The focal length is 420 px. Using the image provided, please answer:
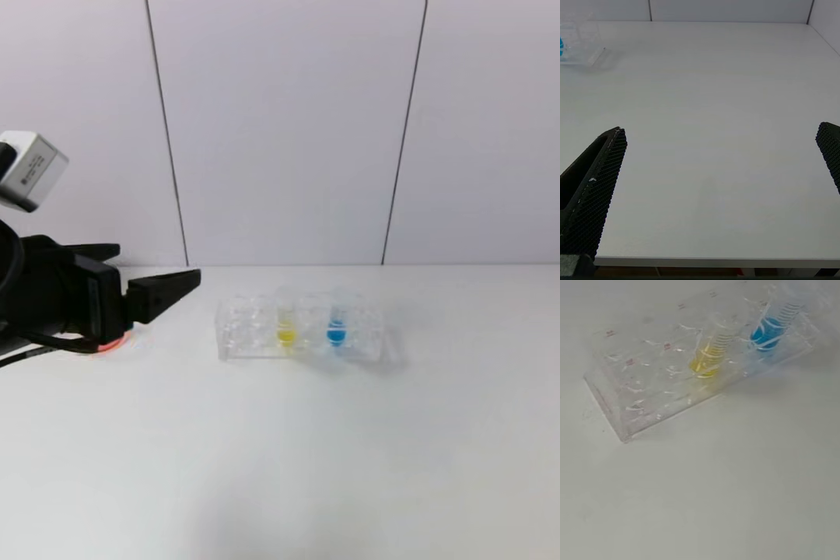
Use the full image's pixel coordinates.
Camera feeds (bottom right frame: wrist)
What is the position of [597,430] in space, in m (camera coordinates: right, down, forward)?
(-0.099, 0.010, 0.396)

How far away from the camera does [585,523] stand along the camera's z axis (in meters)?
0.350

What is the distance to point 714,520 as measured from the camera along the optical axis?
1.201 ft

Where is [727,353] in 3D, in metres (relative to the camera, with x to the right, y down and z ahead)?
(0.026, -0.066, 0.411)

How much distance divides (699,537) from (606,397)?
0.152m

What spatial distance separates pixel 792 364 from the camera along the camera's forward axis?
0.466 metres

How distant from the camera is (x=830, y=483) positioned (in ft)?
1.303

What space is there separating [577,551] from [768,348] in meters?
0.264

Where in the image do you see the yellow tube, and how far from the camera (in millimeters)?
(711,352), 392 millimeters

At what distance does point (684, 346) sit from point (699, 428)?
0.271ft

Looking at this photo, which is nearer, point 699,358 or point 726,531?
point 726,531

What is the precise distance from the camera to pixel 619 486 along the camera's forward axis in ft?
1.215

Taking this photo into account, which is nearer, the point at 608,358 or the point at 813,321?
the point at 608,358

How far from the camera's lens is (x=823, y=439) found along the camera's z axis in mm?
420

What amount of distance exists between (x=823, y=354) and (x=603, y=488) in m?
0.285

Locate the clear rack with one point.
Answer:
(648, 385)

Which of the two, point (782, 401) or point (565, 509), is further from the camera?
point (782, 401)

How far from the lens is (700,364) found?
1.297ft

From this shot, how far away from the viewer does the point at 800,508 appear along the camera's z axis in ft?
1.249
